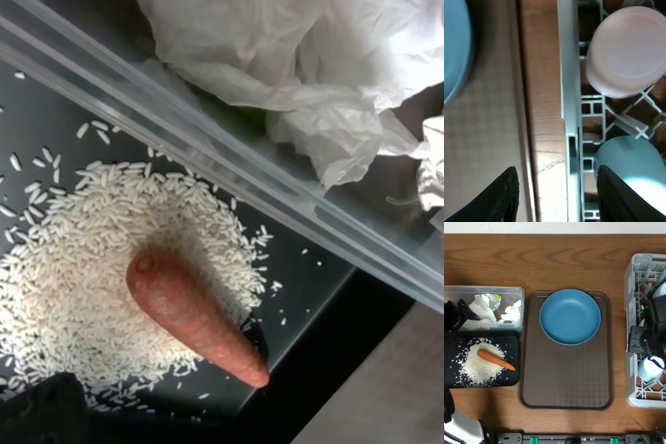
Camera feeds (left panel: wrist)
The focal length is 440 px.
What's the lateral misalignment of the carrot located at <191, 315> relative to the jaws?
3.9cm to the left
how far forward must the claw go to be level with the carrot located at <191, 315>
8.6cm
